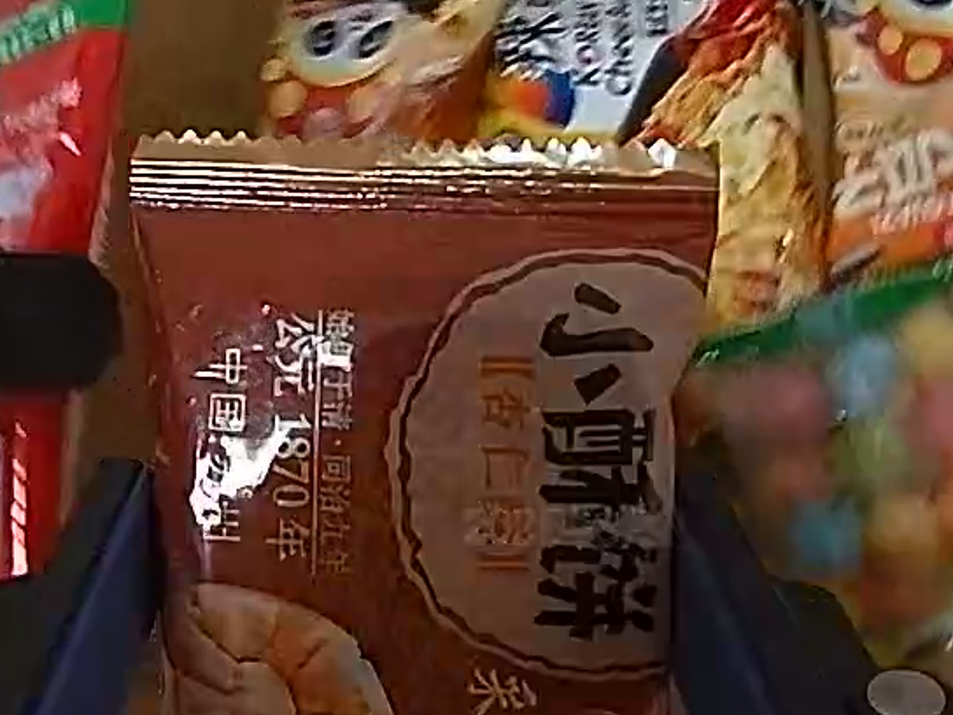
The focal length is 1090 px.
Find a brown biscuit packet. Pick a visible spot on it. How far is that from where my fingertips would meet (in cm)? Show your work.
Where the fingertips would meet: at (417, 501), depth ~ 12.9 cm
Brown biscuit packet: at (423, 363), depth ~ 10.7 cm
Ahead = object depth - fingertip depth = 10.7 - 12.9 = -2.2 cm
Right of the fingertips ~ 0.0 cm
Down from the fingertips ~ -2.0 cm
Total distance = sqrt(ahead**2 + right**2 + down**2) = sqrt((-2.2)**2 + 0.0**2 + (-2.0)**2) = 3.0 cm
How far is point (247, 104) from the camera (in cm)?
34.8
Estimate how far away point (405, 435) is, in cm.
10.7
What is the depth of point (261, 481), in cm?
10.7
